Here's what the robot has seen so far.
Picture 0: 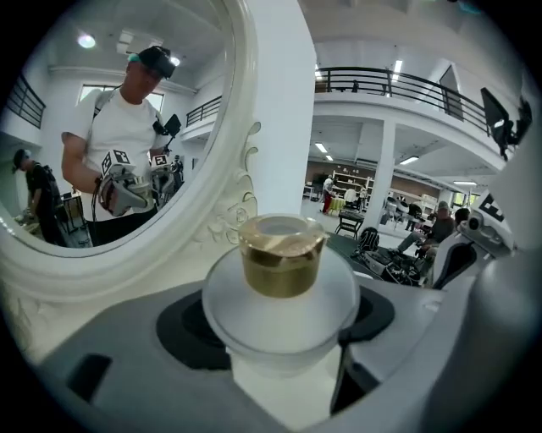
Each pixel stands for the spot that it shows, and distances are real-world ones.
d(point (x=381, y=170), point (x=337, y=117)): 1.33 m
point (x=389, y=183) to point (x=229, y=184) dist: 2.80 m
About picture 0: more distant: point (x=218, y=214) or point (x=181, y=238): point (x=218, y=214)
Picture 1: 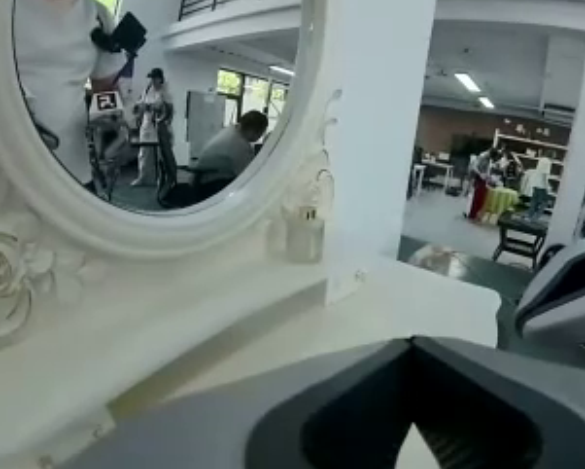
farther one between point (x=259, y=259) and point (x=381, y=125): point (x=381, y=125)
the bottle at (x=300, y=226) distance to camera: 0.54 m
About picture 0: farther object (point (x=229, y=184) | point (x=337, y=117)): point (x=337, y=117)
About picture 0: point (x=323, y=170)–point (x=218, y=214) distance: 5.27 m
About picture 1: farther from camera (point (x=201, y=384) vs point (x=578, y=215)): point (x=578, y=215)
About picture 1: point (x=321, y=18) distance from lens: 0.47 m
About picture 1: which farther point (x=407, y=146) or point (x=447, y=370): point (x=407, y=146)
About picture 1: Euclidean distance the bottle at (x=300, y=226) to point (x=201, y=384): 0.29 m
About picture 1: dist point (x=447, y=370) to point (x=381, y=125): 0.84 m
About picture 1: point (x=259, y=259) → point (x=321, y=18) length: 0.46 m
